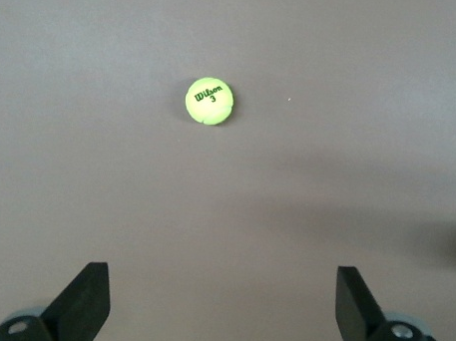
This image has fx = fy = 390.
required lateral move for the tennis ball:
left
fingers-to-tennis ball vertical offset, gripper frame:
8.6 cm up
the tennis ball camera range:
54.2 cm
